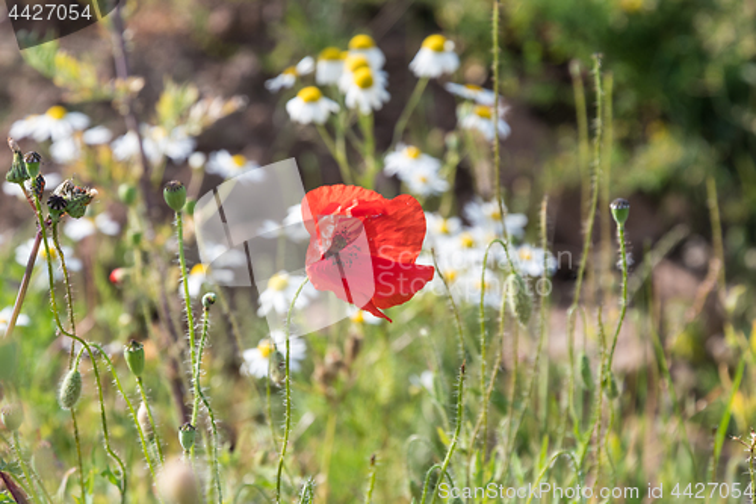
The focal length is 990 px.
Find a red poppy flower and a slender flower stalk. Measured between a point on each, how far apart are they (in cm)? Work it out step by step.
Red poppy flower: pixel (365, 245), depth ≈ 42.7 cm
Slender flower stalk: pixel (288, 395), depth ≈ 38.9 cm
Gap across the image ≈ 6.6 cm
Depth gap = 42.7 - 38.9 = 3.8 cm
Distance = √(gap across the image² + depth gap²) = √(6.6² + 3.8²) = 7.6 cm
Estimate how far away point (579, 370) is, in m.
0.481
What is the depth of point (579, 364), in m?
0.483
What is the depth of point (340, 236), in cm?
42.0
